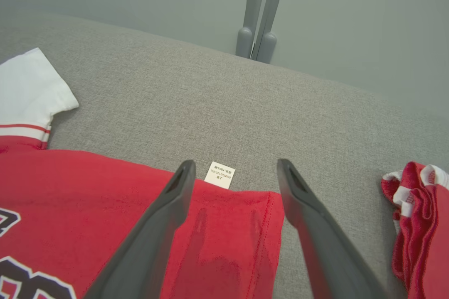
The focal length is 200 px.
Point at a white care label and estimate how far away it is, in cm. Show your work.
Location: (220, 175)
Edges: (208, 171), (231, 179)
Size in the image = sqrt((231 - 208)^2 + (179 - 171)^2) = 24 px
True size: about 2.5 cm
Depth = focal length * true size / size in the image = 200 * 2.5 / 24 = 20.8 cm
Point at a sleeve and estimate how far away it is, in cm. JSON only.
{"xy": [15, 96], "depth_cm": 21.7}
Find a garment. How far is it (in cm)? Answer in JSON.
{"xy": [55, 204], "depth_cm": 17.1}
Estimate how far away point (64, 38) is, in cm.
28.9
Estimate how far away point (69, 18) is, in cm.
32.6
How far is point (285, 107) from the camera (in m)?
0.27
